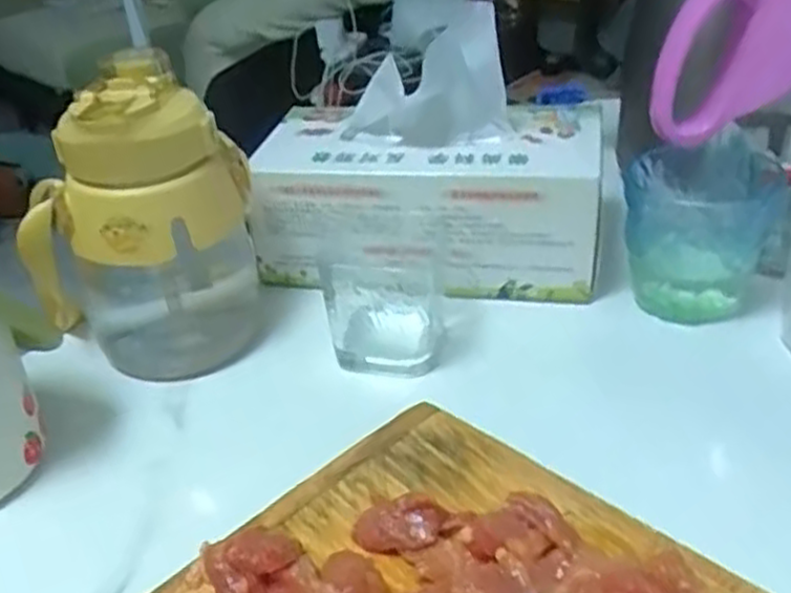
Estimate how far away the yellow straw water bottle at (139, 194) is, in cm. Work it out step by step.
Opposite edges: (139, 48), (139, 379)
Real span ≈ 20.5 cm
Apparent span = 379 − 48 = 331 px
Focal length ≈ 820 px
Distance = focal length × real span ÷ apparent span = 820 × 20.5 ÷ 331 = 50.8 cm
